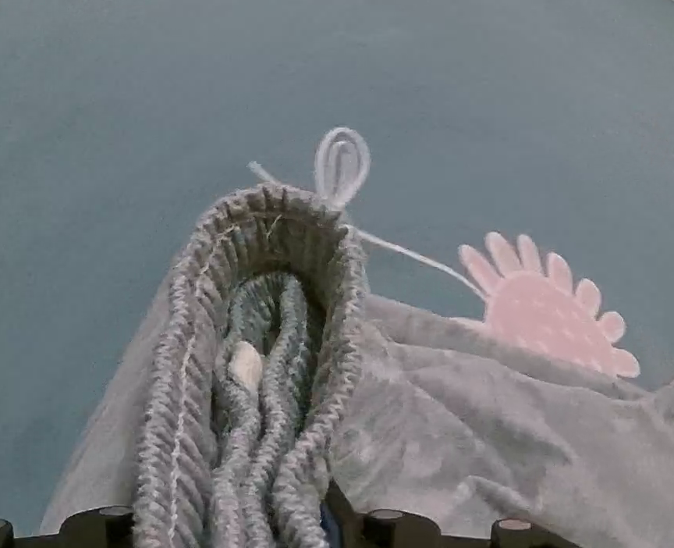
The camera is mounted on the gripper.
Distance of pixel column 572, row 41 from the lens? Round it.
It's about 49 cm away.

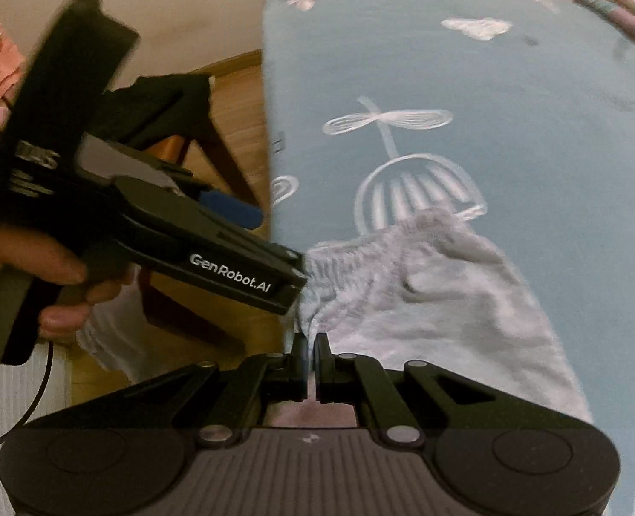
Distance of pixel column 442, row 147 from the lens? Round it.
It's about 25 cm away.

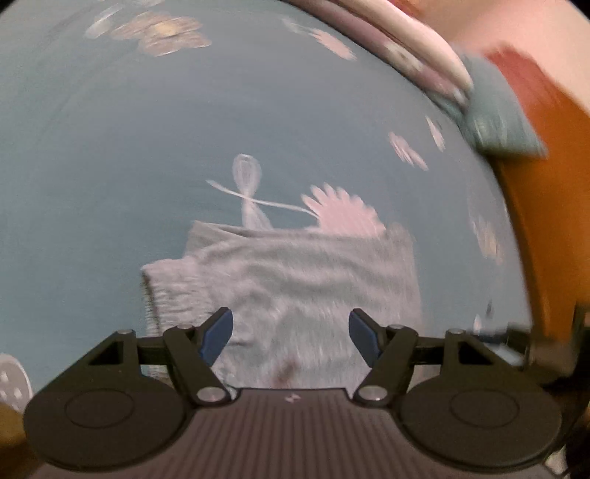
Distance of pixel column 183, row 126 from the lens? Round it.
It's about 28 cm away.

